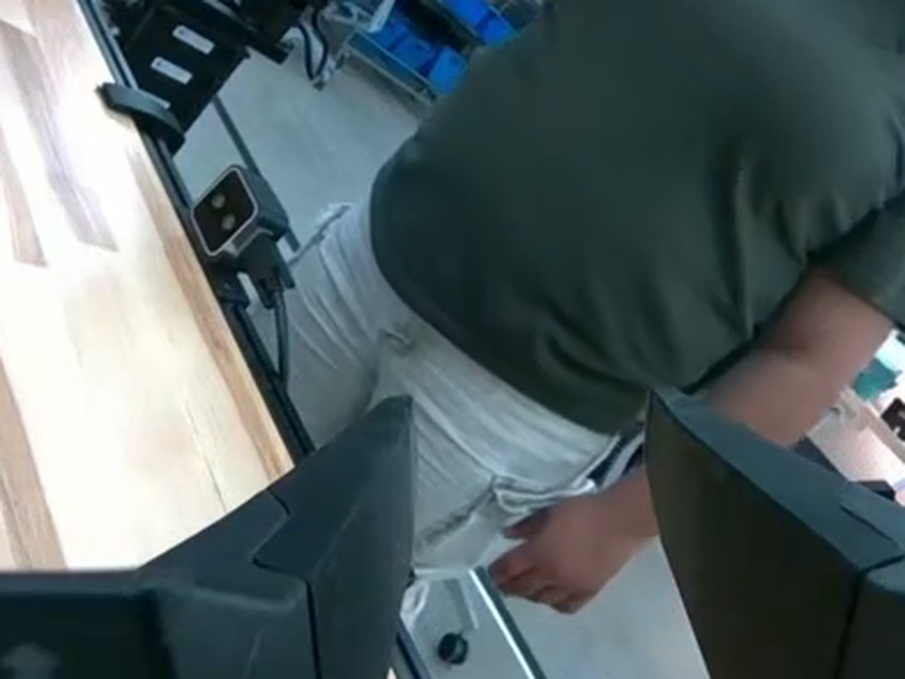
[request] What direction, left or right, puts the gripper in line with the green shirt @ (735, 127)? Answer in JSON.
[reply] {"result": "right"}
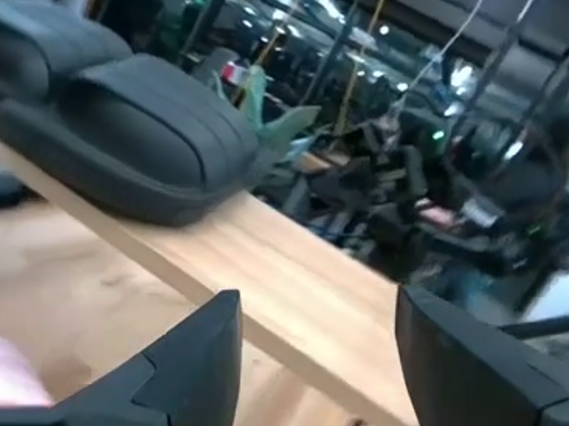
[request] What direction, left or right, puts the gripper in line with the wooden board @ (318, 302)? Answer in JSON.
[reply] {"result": "right"}
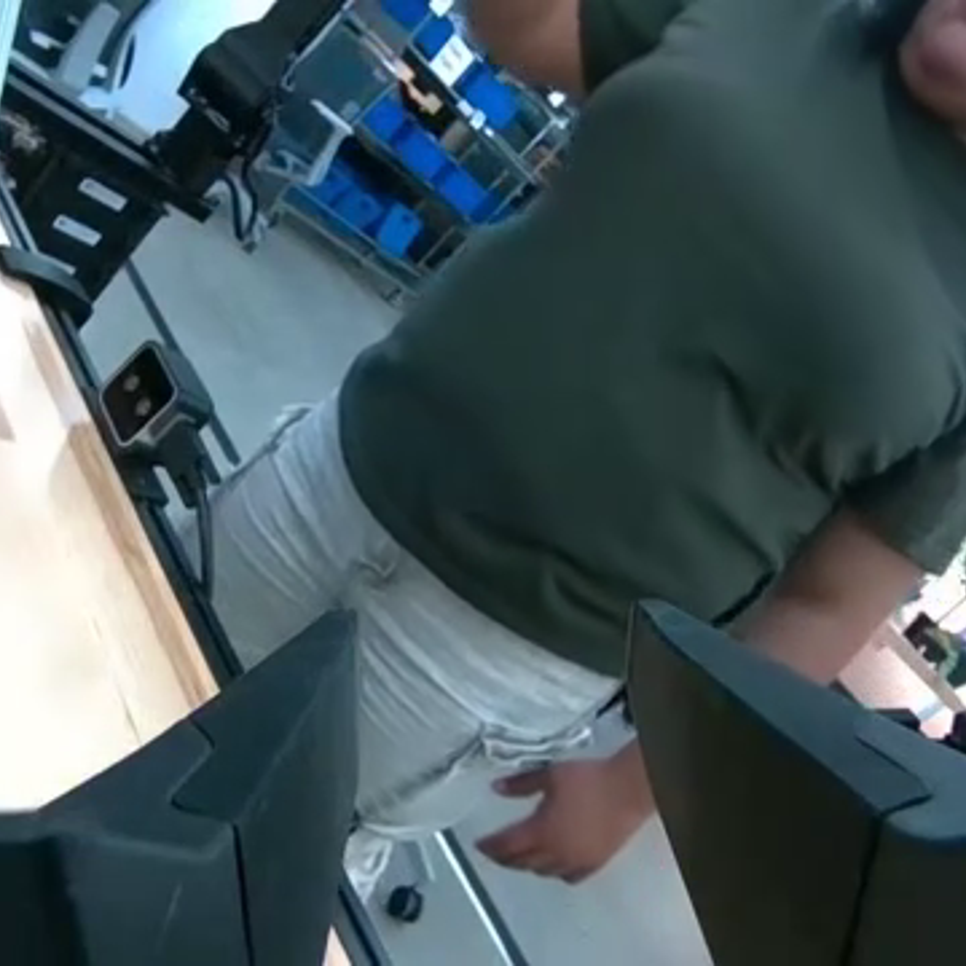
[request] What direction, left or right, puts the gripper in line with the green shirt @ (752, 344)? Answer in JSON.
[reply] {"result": "right"}
